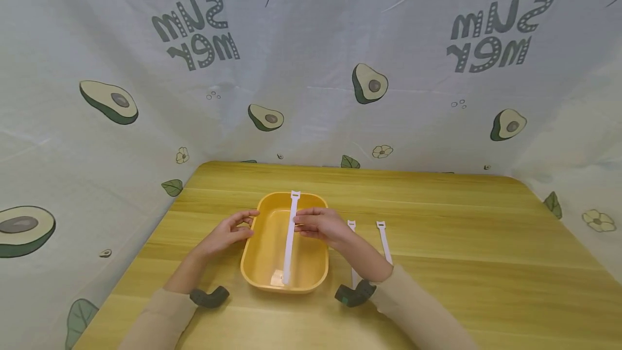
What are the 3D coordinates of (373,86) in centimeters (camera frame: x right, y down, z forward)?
(16.6, -22.6, 52.3)

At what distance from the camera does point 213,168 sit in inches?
27.86

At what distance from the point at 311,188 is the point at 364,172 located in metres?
0.18

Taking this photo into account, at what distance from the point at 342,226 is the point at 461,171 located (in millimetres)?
503

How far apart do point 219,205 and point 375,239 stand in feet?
1.33

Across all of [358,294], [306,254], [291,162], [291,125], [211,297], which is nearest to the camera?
[358,294]

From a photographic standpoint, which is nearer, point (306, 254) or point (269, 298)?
point (269, 298)

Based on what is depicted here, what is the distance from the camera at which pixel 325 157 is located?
70.3 centimetres

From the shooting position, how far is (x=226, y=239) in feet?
1.44

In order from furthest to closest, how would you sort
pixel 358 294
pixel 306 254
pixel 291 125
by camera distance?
pixel 291 125
pixel 306 254
pixel 358 294

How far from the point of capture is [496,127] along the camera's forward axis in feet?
1.86

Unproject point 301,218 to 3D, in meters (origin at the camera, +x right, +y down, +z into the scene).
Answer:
(-0.001, 0.095, 0.440)

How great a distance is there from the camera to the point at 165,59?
454 mm

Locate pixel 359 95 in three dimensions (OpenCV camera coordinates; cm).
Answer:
(13.8, -20.7, 53.5)

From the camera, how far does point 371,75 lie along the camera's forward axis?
506 mm

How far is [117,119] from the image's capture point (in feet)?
1.41

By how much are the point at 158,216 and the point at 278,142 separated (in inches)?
15.09

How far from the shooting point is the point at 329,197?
0.61 meters

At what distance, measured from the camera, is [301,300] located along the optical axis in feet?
1.40

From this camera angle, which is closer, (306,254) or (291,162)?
(306,254)

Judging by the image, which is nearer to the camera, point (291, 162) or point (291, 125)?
point (291, 125)

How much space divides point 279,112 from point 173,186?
0.36 meters

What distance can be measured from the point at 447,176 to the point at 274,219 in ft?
1.71
